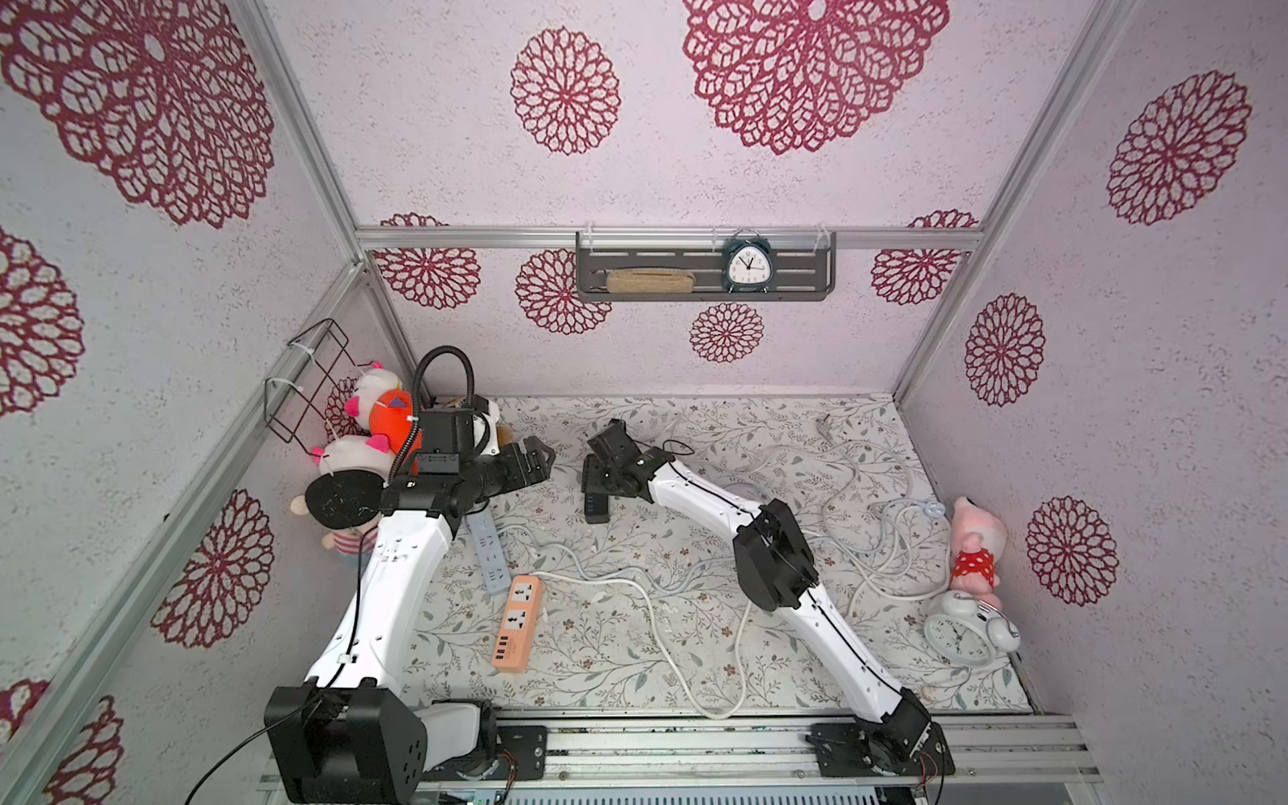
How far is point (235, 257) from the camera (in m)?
0.69
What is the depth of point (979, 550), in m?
0.90
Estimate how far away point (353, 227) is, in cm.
92.4
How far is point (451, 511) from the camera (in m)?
0.56
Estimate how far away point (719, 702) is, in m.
0.81
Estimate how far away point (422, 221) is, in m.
0.94
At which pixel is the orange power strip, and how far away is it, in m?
(513, 645), 0.830 m
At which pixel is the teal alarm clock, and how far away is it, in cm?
(748, 264), 91.5 cm
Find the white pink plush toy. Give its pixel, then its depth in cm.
(376, 383), 97.1 cm
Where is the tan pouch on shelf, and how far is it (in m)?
(622, 280), 0.901 m
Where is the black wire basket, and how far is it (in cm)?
(318, 367), 81.2 cm
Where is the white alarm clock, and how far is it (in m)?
(962, 630), 0.787 m
